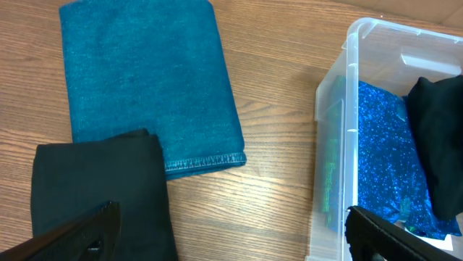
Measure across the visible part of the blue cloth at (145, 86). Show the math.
Physical span ≈ 22.1 cm
Endpoints: (69, 96), (228, 77)
Span in pixels = √((228 - 69)² + (96 - 77)²) = 160 px
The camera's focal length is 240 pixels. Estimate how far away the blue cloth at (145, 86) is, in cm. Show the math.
Distance = focal length × physical span / span in pixels = 240 × 22.1 / 160 = 33.1 cm
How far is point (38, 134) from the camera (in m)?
0.341
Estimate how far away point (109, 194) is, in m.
0.259
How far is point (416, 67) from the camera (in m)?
0.324
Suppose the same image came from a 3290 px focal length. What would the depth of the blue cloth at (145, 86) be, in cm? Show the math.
Distance = focal length × physical span / span in pixels = 3290 × 22.1 / 160 = 454.4 cm
